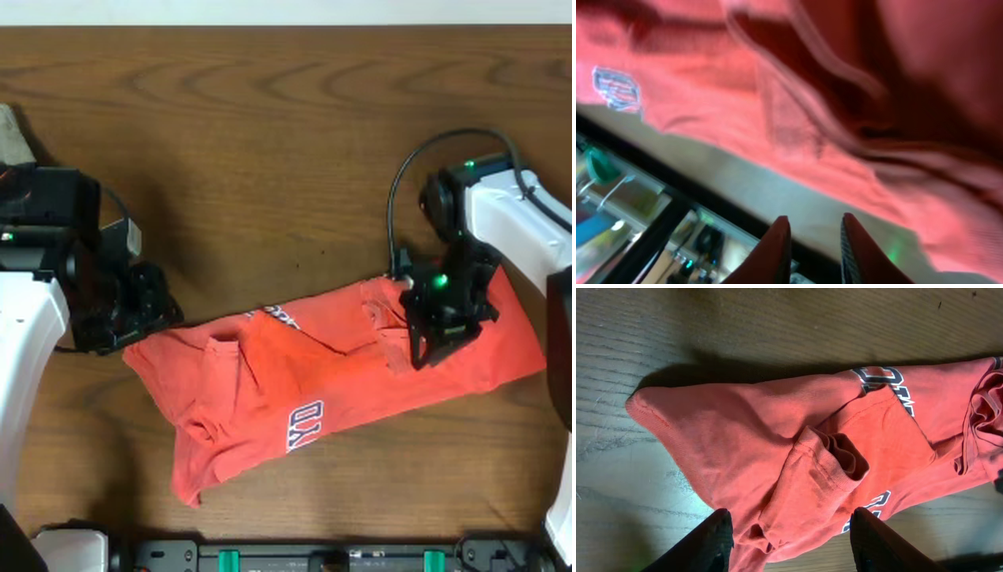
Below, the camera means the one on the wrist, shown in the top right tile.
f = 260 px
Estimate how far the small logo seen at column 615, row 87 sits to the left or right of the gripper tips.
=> left 12.2 centimetres
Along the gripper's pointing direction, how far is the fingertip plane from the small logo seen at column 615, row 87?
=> 8.2 centimetres
